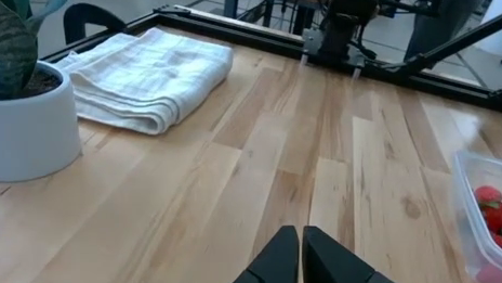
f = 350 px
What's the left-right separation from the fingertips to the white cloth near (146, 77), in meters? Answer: Close to 0.177m left.
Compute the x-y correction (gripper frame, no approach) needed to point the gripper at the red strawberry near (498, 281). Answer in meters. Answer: It's 0.179m right and 0.122m down.
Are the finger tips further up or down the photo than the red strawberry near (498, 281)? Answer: The finger tips are further up in the photo.
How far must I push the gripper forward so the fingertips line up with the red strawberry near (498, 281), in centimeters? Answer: Roughly 15.1cm ahead of the tips.
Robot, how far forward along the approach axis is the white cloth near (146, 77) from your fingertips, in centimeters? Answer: The white cloth near (146, 77): 38.0cm.
